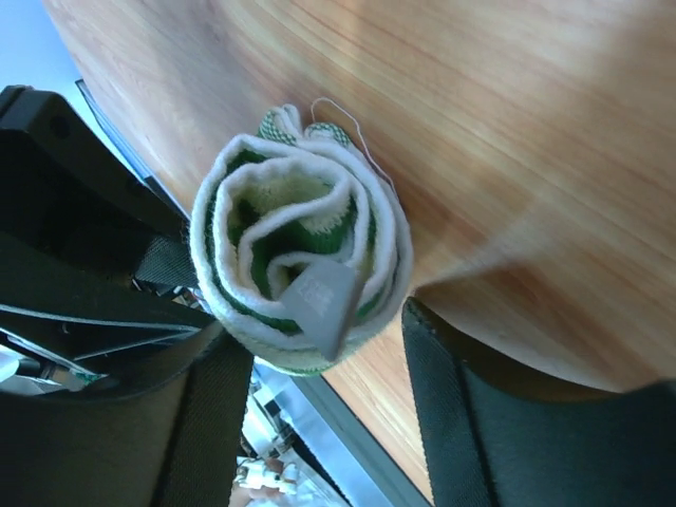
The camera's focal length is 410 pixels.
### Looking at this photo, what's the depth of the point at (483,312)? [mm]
117

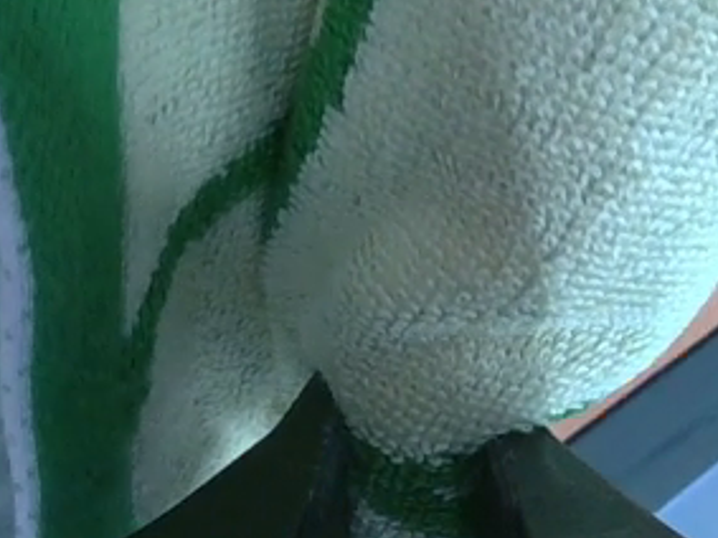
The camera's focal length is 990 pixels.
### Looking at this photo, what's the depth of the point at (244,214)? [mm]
116

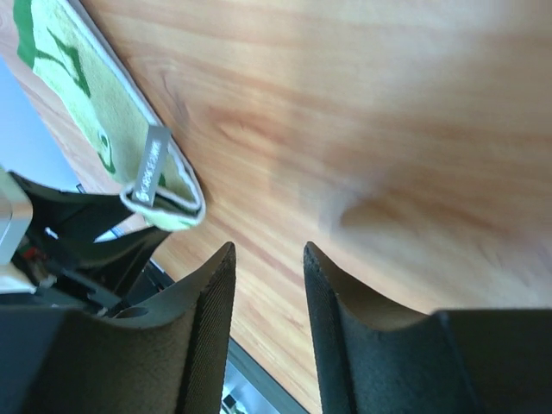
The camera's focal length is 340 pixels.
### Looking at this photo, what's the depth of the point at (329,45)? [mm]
98

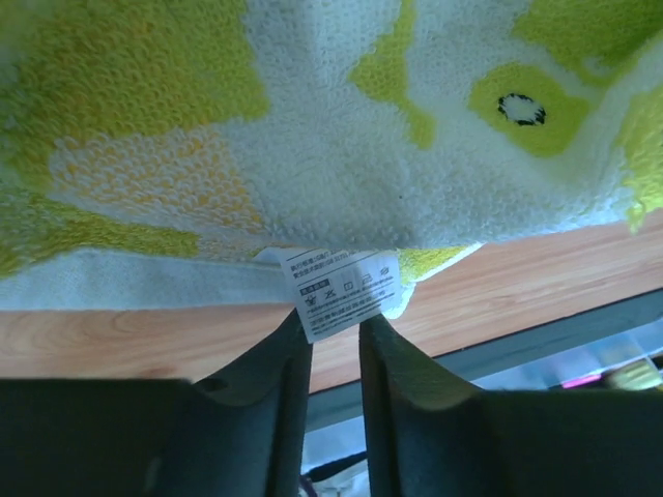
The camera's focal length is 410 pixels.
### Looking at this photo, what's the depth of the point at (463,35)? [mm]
74

